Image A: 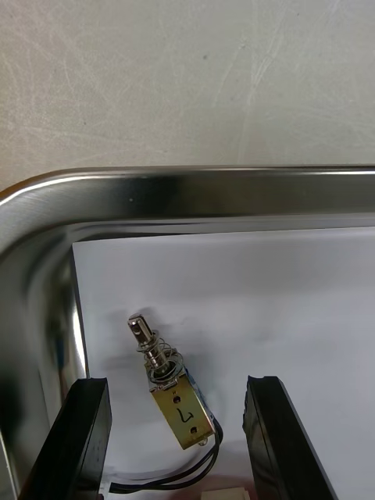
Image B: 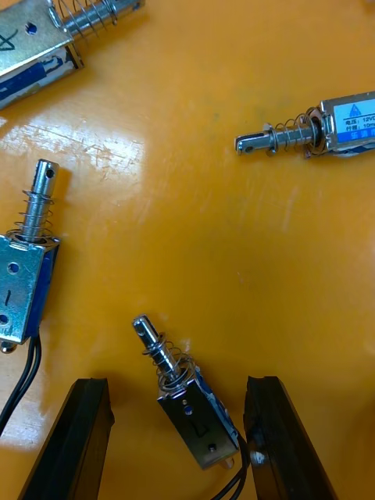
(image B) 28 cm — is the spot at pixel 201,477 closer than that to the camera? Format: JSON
{"answer": true}
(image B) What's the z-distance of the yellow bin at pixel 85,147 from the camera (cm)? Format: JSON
{"answer_cm": 9.4}
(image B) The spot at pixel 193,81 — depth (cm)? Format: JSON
{"answer_cm": 9.3}
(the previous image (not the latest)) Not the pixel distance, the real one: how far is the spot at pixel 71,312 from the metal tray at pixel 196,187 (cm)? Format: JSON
{"answer_cm": 6.3}
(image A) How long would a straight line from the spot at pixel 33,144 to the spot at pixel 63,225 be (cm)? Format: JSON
{"answer_cm": 3.7}
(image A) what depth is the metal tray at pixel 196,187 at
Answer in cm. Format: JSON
{"answer_cm": 7.0}
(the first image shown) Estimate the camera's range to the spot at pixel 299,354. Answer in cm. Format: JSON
{"answer_cm": 12.3}
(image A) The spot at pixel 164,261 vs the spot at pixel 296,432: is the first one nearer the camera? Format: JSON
{"answer": false}
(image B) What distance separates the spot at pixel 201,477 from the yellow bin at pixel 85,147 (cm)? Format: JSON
{"answer_cm": 12.3}
